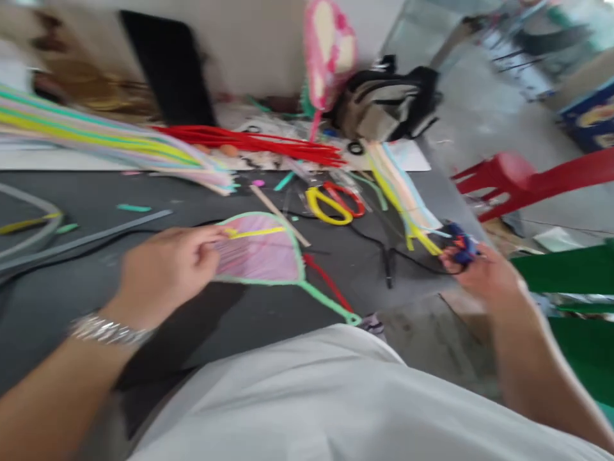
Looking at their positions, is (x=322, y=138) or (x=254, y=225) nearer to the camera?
(x=254, y=225)

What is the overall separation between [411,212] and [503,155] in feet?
4.601

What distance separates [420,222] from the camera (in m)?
0.374

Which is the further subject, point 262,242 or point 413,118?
point 413,118

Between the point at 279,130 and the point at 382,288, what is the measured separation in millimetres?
448

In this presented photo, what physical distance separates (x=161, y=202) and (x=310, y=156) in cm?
27.0

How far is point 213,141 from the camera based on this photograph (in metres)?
0.379

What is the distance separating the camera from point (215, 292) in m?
0.291

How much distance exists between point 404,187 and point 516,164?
1451 millimetres

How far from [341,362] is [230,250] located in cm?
22.6

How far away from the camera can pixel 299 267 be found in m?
0.322

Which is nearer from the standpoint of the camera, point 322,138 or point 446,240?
point 446,240

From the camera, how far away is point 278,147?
39.1cm

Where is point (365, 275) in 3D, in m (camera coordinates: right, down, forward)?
(0.101, 0.102, 0.345)

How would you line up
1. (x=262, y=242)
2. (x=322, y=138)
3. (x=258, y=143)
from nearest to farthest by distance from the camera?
1. (x=262, y=242)
2. (x=258, y=143)
3. (x=322, y=138)

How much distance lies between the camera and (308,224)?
36.3cm

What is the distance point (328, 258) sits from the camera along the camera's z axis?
0.339 meters

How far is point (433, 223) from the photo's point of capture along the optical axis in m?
0.377

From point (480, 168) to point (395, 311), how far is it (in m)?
1.268

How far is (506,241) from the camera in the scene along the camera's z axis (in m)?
1.297

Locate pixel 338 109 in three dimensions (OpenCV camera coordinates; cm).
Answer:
(7.0, -34.5, 44.1)

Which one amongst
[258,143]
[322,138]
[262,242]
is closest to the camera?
[262,242]

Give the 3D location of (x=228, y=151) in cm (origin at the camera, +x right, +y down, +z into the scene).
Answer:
(-13.0, -17.9, 38.1)
